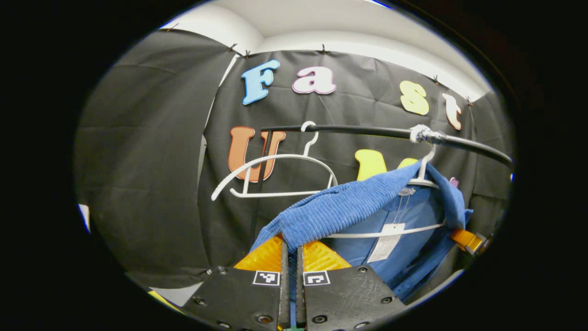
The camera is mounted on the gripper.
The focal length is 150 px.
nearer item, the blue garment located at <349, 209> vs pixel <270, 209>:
The blue garment located at <349, 209>.
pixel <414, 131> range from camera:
139 mm.
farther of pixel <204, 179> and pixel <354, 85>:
Pixel <204, 179>.
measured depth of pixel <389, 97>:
518 mm.
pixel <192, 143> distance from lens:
613 mm.
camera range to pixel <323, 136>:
599 mm.
